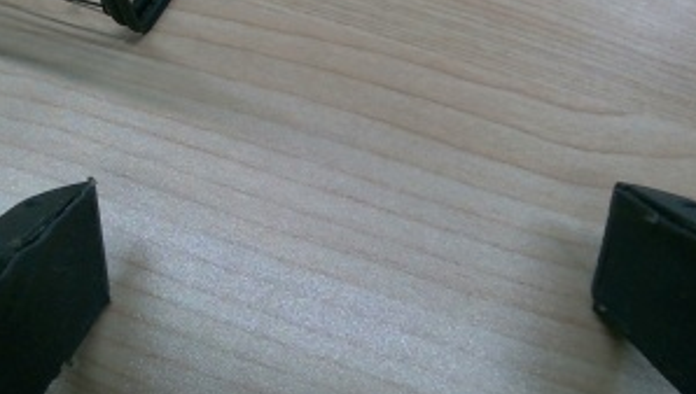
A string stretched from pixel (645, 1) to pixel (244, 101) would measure 10.5 centimeters.
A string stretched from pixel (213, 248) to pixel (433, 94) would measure 6.0 centimeters.
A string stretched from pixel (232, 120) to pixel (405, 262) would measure 4.8 centimeters.
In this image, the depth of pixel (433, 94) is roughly 11.7 centimeters.
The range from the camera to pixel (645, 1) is 13.3 centimeters.
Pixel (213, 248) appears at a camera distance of 9.9 centimeters.
